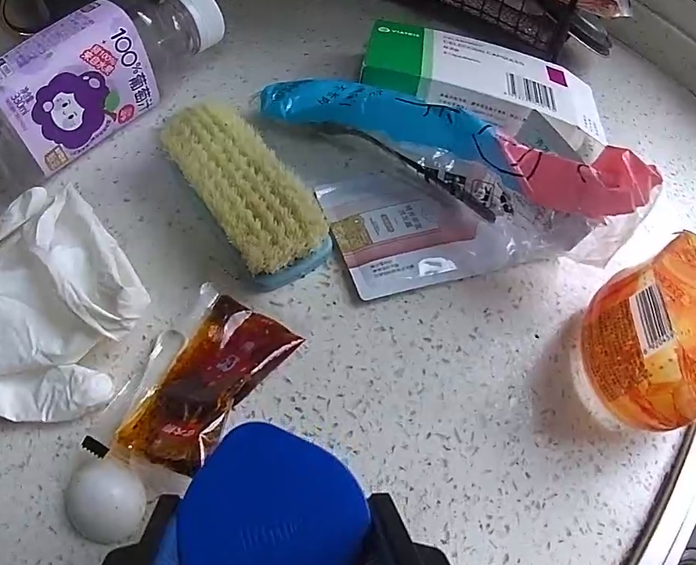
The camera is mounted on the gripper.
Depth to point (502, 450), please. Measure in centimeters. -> about 15.3 cm
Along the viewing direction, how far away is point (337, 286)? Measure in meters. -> about 0.179 m
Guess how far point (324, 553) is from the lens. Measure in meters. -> about 0.089 m
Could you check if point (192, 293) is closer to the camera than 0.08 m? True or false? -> false
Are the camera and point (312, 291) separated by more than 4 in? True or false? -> true
